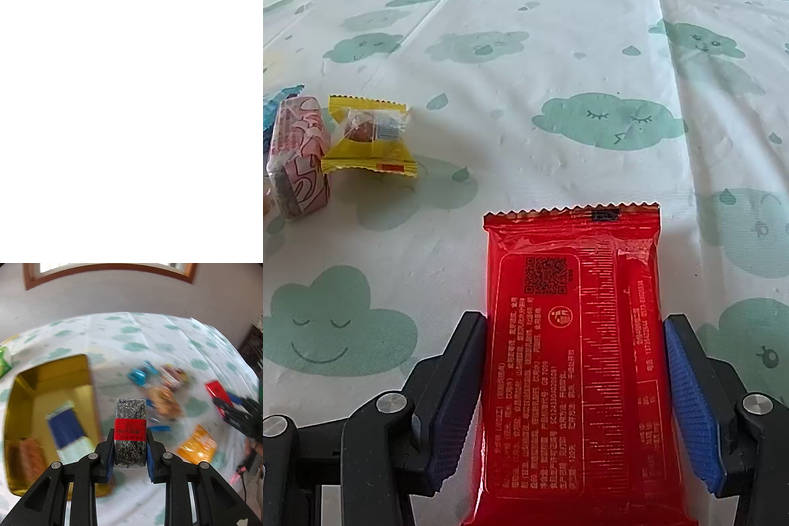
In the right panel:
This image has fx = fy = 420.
> Given the point at (736, 144) and the flat red foil packet at (577, 365), return the one farther from the camera.
A) the point at (736, 144) B) the flat red foil packet at (577, 365)
A
> What distance is there between the point at (736, 144) and the point at (349, 294)?
A) 0.101 metres B) 0.570 metres C) 0.320 metres D) 0.180 metres
D
> Figure out whether the point at (349, 294) or the point at (302, 397) is nearer the camera.
A) the point at (349, 294) B) the point at (302, 397)
B
